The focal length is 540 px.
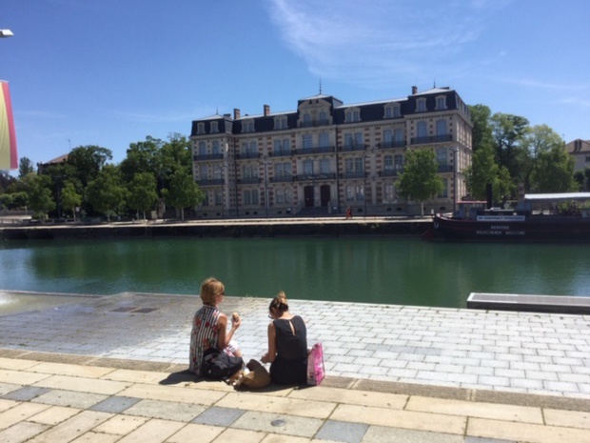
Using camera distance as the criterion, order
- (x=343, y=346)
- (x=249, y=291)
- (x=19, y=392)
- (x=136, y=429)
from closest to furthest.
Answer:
(x=136, y=429) < (x=19, y=392) < (x=343, y=346) < (x=249, y=291)

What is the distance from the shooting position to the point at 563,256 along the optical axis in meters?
28.0

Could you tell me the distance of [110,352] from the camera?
8.07 m

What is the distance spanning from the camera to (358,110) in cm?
5400

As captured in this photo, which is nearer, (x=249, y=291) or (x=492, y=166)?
(x=249, y=291)

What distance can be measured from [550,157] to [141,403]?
55632 mm

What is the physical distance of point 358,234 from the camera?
40.0 meters

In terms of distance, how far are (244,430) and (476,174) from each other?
46.9 metres

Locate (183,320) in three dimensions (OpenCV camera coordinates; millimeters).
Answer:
(-2107, 1865, 10125)

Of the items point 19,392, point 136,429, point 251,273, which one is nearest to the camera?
point 136,429

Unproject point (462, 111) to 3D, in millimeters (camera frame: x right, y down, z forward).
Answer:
(16186, -10546, 51781)

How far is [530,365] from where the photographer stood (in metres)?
6.82

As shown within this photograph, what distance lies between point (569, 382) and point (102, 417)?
16.5 feet

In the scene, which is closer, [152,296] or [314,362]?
[314,362]

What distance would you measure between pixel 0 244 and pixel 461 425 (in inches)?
2145

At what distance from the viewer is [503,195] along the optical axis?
52.1m

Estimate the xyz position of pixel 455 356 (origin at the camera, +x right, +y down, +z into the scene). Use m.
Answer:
(2.18, 1.84, 7.30)

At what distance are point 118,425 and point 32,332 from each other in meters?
5.73

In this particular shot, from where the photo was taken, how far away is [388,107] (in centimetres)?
5231

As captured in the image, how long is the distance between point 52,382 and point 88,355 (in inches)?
61.7

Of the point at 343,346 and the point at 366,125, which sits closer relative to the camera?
the point at 343,346

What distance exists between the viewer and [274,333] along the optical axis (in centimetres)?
562

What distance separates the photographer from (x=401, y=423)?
4477 mm
